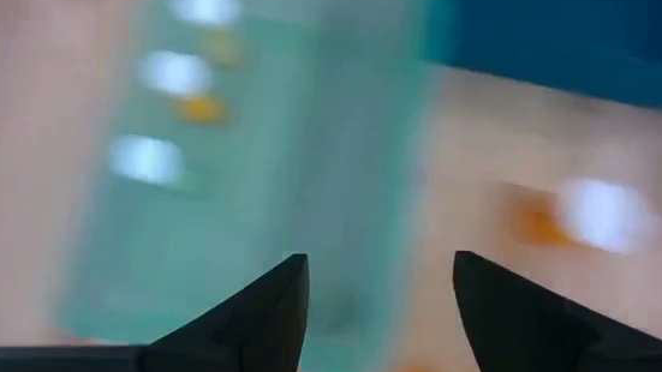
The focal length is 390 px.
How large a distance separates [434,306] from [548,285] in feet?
0.316

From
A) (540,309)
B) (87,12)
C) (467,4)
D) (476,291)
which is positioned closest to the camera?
(540,309)

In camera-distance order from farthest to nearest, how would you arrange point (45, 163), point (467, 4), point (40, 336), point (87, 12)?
point (467, 4)
point (87, 12)
point (45, 163)
point (40, 336)

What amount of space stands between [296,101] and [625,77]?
0.255 m

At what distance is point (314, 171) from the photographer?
300 millimetres

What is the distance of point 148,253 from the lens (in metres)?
0.278

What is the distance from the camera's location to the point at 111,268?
0.898ft

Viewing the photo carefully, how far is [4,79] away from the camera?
291 mm

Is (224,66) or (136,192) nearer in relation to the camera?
(136,192)

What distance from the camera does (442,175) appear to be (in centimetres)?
30.8

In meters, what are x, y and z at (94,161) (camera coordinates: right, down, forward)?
(-0.171, -0.018, 0.286)

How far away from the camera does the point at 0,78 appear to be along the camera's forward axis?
11.46 inches

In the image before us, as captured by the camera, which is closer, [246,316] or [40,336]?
[246,316]

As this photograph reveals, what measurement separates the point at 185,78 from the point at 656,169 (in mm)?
401

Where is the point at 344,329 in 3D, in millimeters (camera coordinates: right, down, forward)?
(10, 105, 279)

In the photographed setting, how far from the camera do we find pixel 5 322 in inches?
10.33

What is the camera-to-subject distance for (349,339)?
278 mm

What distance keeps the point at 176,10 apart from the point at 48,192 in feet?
0.546

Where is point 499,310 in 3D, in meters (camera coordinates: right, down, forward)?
(0.034, 0.025, 0.077)

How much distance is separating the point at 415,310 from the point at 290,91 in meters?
0.194

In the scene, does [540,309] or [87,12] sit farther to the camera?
[87,12]

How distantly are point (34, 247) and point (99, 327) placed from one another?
7.2 centimetres

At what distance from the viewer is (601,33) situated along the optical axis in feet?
1.140
